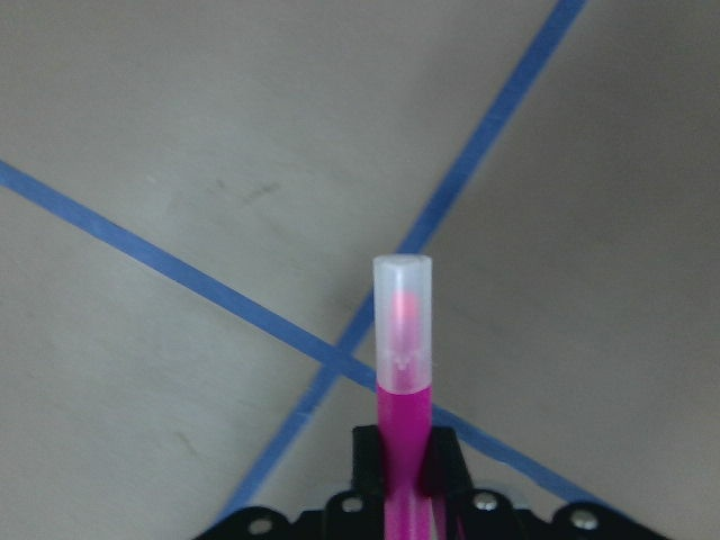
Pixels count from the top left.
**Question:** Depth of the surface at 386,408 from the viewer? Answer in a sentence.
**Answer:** The camera is separated from the surface at 386,408 by 0.147 meters.

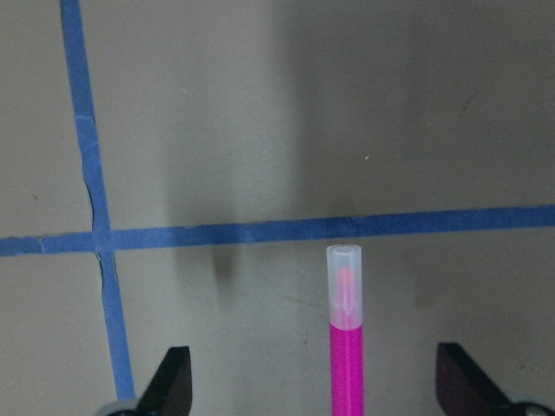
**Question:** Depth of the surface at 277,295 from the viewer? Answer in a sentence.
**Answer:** The camera is separated from the surface at 277,295 by 0.196 meters.

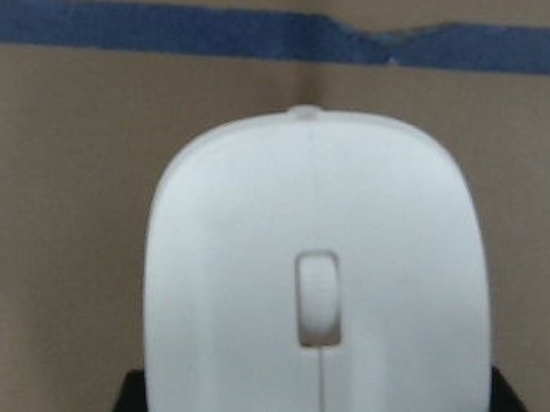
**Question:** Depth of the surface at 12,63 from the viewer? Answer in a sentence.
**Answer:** The camera is separated from the surface at 12,63 by 0.155 meters.

